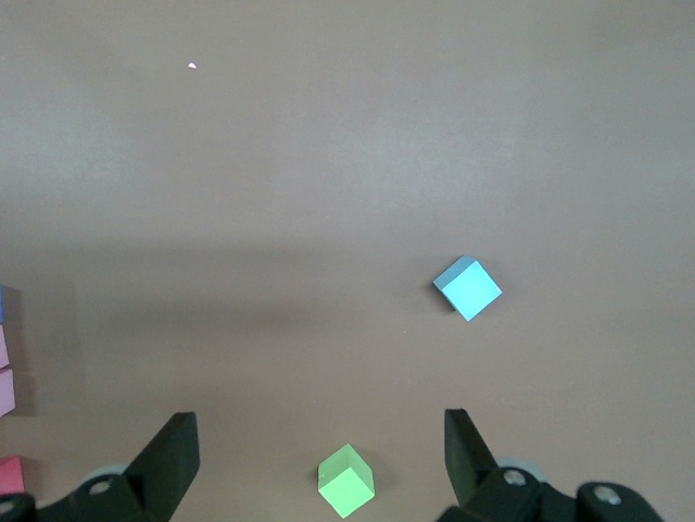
[INFO] the light blue block at (x=464, y=283) breadth (metres): 0.06
[INFO] Euclidean distance the green cube at (x=345, y=481) to the light blue block at (x=464, y=283) (metres): 0.33
[INFO] distance from camera to the light blue block at (x=464, y=283) (metres): 0.56
